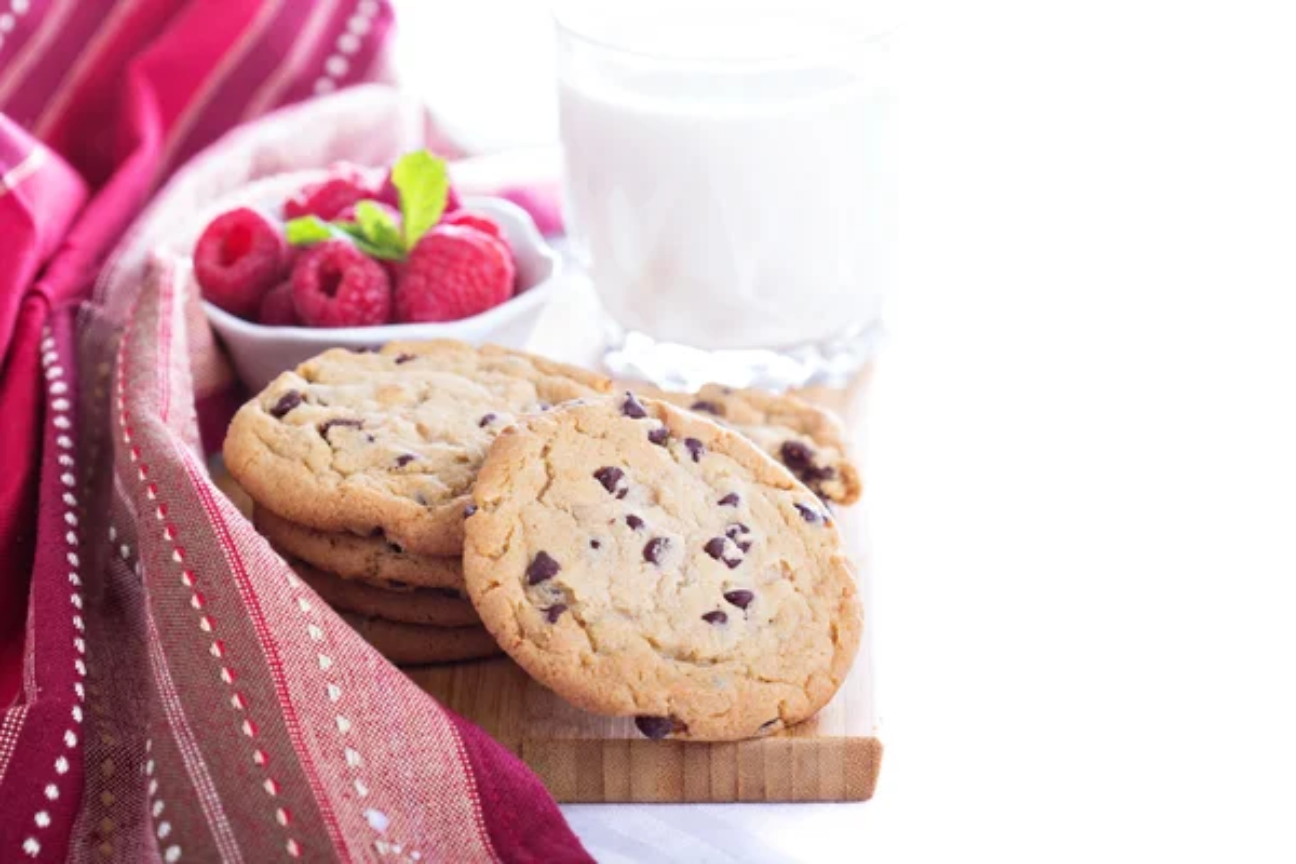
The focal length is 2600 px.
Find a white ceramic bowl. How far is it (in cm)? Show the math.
Position in the image: (305, 340)
Edges: (206, 309), (556, 279)
Size in the image = √((556 - 206)² + (309 - 279)²) = 351 px
Physical size ≈ 8.8 cm
Depth = focal length × physical size / size in the image = 2600 × 8.8 / 351 = 65.2 cm
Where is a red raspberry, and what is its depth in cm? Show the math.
Position in the image: (454, 275)
Edges: (396, 301), (508, 253)
Size in the image = √((508 - 396)² + (301 - 253)²) = 122 px
Physical size ≈ 3.0 cm
Depth = focal length × physical size / size in the image = 2600 × 3.0 / 122 = 63.9 cm
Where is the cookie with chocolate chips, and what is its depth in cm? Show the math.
Position in the image: (659, 571)
Edges: (482, 471), (845, 675)
Size in the image = √((845 - 482)² + (675 - 471)²) = 416 px
Physical size ≈ 8.6 cm
Depth = focal length × physical size / size in the image = 2600 × 8.6 / 416 = 53.8 cm
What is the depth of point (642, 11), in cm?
68.2
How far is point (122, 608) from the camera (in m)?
0.561
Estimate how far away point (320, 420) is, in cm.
57.7
